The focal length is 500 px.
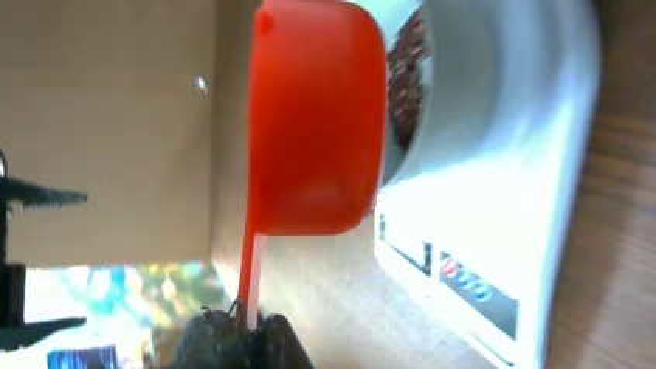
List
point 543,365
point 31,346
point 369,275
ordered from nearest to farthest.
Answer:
point 543,365
point 31,346
point 369,275

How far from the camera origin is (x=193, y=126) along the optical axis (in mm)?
1050

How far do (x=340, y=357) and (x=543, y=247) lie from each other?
305mm

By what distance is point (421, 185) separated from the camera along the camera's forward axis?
0.33m

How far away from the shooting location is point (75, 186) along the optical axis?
0.98 m

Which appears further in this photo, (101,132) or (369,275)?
(101,132)

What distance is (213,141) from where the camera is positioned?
41.60 inches

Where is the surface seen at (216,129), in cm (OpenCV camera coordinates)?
(-23.7, -11.6, 103.9)

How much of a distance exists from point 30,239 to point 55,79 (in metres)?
0.33

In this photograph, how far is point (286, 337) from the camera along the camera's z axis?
0.269ft

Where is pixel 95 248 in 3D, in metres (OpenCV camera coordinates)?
(-0.496, 0.139, 1.024)

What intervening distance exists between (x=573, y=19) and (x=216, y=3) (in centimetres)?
90.3

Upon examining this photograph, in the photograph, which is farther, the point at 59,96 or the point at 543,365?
the point at 59,96

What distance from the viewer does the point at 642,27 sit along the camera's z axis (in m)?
0.23

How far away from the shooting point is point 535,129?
9.44 inches

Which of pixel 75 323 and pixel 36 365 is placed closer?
pixel 75 323

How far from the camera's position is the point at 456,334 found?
1.136ft

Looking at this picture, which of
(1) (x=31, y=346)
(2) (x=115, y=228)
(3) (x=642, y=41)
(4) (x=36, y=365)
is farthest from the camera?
(4) (x=36, y=365)

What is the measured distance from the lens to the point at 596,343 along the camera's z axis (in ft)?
0.84

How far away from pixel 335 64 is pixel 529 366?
9.01 inches

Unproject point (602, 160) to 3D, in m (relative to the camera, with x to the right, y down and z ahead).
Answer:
(0.123, -0.012, 0.246)

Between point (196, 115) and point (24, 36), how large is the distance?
1.217ft

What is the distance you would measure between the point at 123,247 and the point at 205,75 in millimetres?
412
